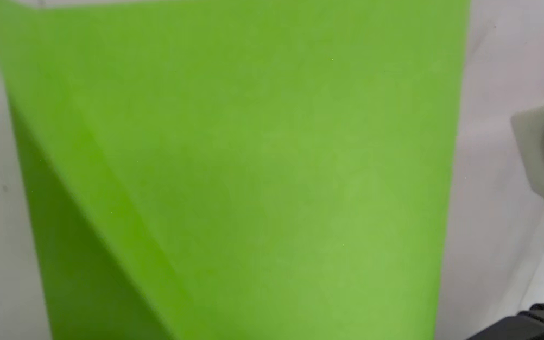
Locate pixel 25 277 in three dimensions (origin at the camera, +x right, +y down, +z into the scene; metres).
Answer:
(-0.050, 0.020, 0.064)

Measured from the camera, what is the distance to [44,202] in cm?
6.7

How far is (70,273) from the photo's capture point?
0.070 metres

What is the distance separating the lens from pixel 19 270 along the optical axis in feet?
0.208

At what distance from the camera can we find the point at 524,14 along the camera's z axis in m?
0.210

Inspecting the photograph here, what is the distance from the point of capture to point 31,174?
0.065 meters

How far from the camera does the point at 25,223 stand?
65mm

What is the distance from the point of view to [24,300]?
0.064 meters

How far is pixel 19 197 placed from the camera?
0.064 meters

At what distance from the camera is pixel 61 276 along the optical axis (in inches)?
2.69

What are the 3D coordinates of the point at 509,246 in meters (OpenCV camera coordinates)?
(0.115, 0.038, 0.211)
